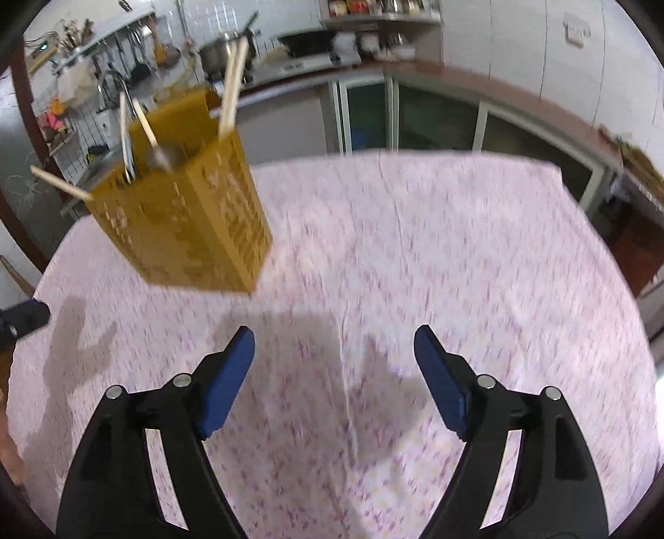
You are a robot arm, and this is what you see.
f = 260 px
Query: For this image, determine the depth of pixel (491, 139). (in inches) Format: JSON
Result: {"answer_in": 30.1}
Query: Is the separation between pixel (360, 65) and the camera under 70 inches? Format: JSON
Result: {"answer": true}
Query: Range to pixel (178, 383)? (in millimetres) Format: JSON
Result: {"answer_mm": 70}
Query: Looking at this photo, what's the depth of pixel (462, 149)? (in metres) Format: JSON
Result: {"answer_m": 0.935}
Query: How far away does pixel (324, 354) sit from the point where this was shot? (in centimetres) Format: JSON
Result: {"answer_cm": 18.5}
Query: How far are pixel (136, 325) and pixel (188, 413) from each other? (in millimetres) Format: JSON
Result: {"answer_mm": 226}
